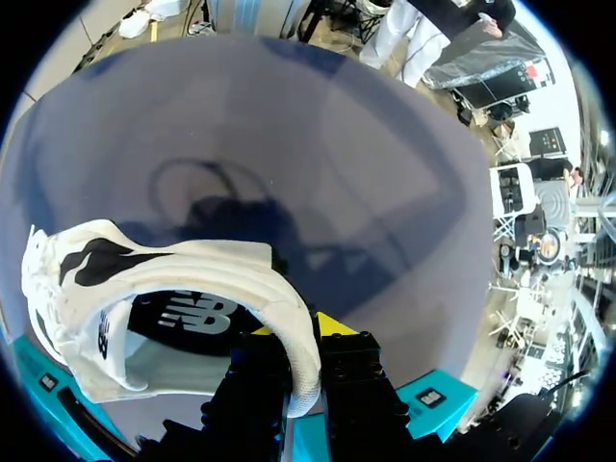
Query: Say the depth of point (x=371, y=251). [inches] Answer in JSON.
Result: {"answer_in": 10.6}
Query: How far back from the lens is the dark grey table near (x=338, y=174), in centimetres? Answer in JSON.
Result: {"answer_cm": 25.4}
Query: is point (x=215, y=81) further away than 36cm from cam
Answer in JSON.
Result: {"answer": false}
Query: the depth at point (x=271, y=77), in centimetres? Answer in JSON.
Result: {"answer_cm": 22.4}
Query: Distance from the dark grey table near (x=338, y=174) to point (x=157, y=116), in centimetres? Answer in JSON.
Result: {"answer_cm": 26.0}
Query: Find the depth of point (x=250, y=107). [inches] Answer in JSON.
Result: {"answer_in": 8.6}
